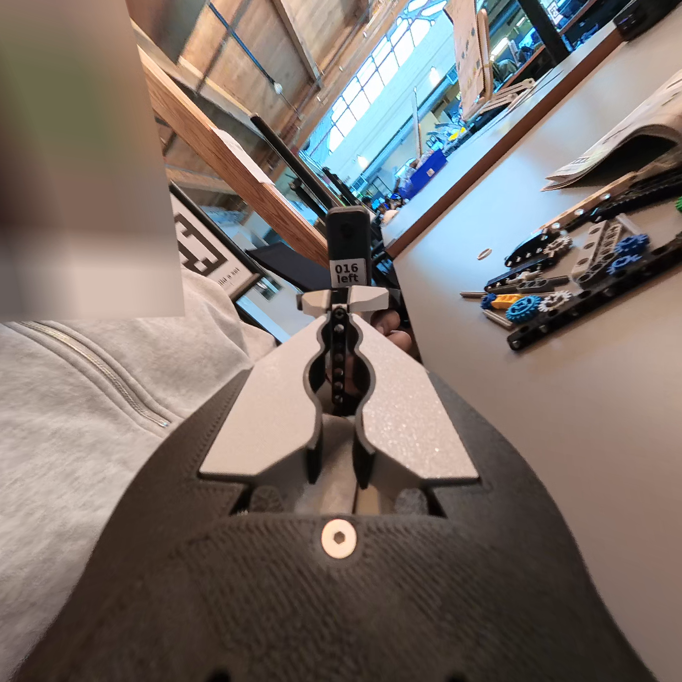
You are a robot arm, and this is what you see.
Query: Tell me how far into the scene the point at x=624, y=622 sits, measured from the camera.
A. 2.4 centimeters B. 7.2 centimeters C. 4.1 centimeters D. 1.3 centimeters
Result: B
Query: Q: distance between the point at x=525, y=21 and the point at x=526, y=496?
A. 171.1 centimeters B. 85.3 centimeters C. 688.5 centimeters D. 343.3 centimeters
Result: C
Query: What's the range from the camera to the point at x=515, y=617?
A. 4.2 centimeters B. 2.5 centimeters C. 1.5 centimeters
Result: A
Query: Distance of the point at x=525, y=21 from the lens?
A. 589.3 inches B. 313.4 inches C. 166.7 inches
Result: C
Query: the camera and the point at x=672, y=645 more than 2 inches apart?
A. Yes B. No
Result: A
